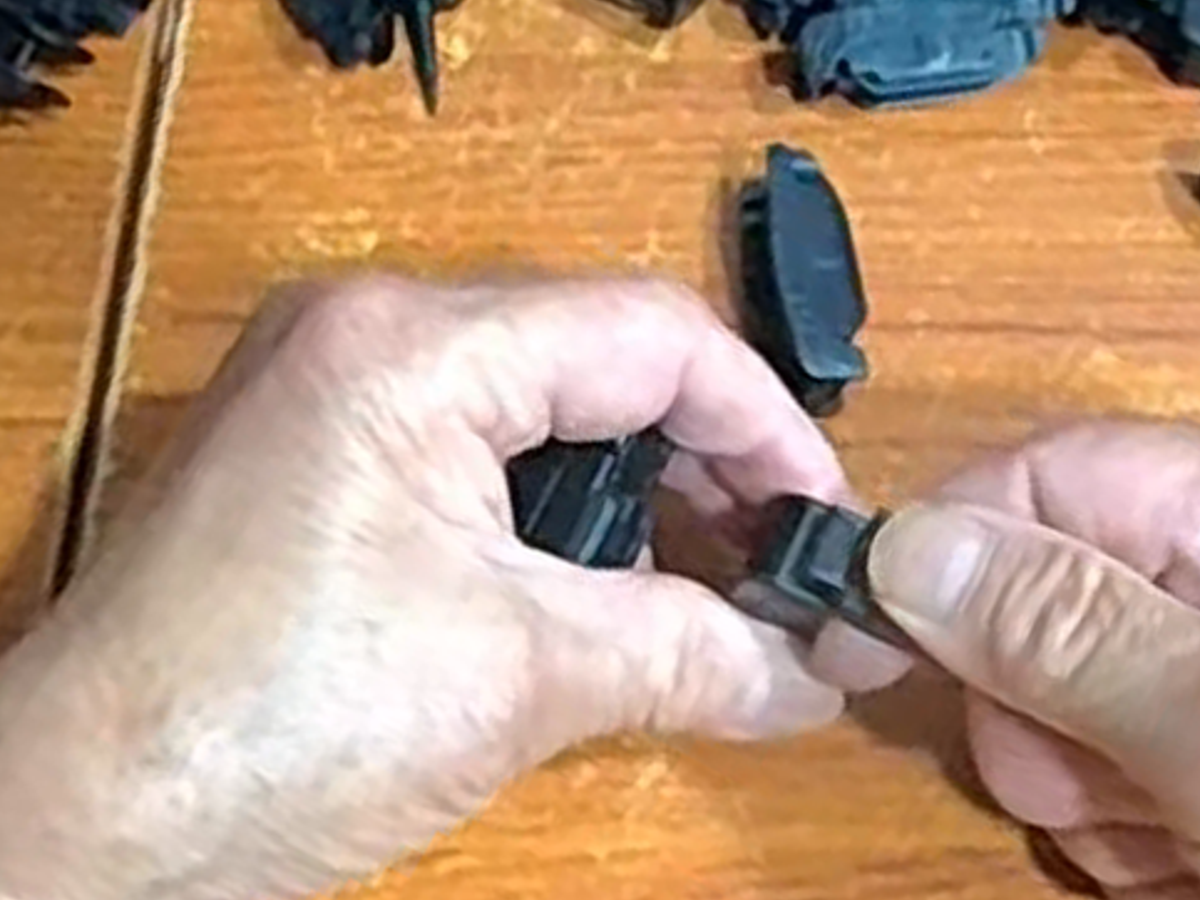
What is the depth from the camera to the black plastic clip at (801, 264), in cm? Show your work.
Opposite edges: (784, 144), (819, 417)
Actual size parallel to the image plane ~ 5.0 cm
Size in pixels = sqrt((819 - 784)**2 + (417 - 144)**2) = 275 px
Focal length ~ 1870 px
Distance from the camera = focal length * actual size / size in pixels = 1870 * 5.0 / 275 = 34.0 cm
